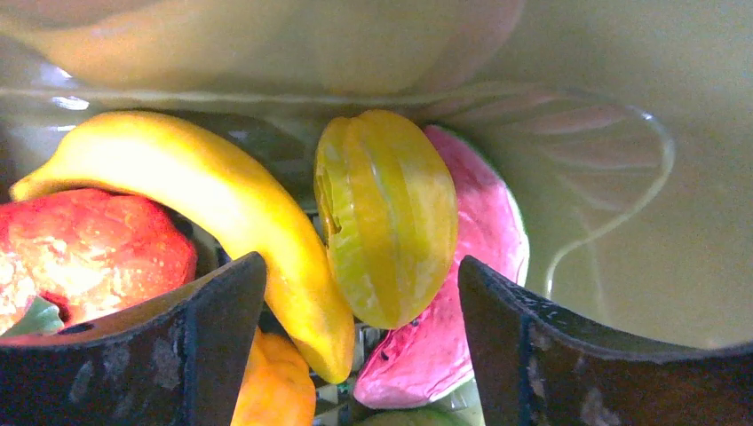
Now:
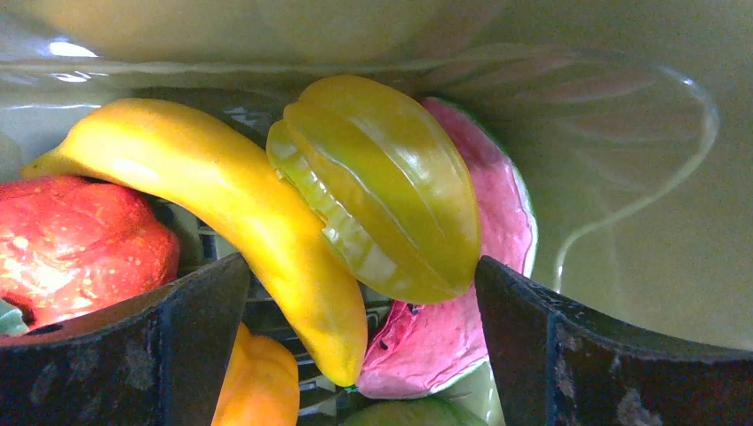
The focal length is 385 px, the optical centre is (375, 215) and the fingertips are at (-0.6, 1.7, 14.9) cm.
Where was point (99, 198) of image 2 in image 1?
[126, 206]
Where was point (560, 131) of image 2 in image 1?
[546, 158]
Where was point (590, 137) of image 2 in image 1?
[571, 163]
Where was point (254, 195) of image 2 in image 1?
[267, 211]
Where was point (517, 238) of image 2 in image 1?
[511, 254]
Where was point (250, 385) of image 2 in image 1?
[268, 387]
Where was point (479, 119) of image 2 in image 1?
[476, 146]
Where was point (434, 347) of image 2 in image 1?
[433, 357]
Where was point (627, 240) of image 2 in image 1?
[607, 255]
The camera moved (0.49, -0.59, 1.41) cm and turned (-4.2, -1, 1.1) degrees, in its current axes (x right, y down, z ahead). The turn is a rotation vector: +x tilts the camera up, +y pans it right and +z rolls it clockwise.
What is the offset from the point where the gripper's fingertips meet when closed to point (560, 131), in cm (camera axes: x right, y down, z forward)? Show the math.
Match in image 1: (546, 158)
Lens distortion: small
Corrected for the turn = (546, 158) rotated by (4.2, 1, -1.1) degrees = (555, 125)
Parallax in y = 125 − 131 = -6 px, too small to triangulate
Estimated depth ≈ 14.0 cm
Right of the camera = (x − centre x) × depth / focal length = (560 − 375) × 14.0 / 385 = 6.7 cm
Down from the camera = (y − centre y) × depth / focal length = (131 − 215) × 14.0 / 385 = -3.1 cm
Offset = (right, down, depth) − fingertips = (6.7, -3.1, 14.0) − (-0.6, 1.7, 14.9) = (7.3, -4.8, -0.9) cm
Between the fingers? no
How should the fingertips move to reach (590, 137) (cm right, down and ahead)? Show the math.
Match in image 1: (571, 163)
Lens distortion: small
Corrected for the turn = (571, 163) rotated by (4.2, 1, -1.1) degrees = (581, 129)
Parallax in x = 581 − 590 = -9 px, too small to triangulate
Estimated depth ≈ 13.0 cm
Right of the camera = (x − centre x) × depth / focal length = (590 − 375) × 13.0 / 385 = 7.3 cm
Down from the camera = (y − centre y) × depth / focal length = (137 − 215) × 13.0 / 385 = -2.6 cm
Offset = (right, down, depth) − fingertips = (7.3, -2.6, 13.0) − (-0.6, 1.7, 14.9) = (7.9, -4.3, -1.9) cm
Between the fingers? no
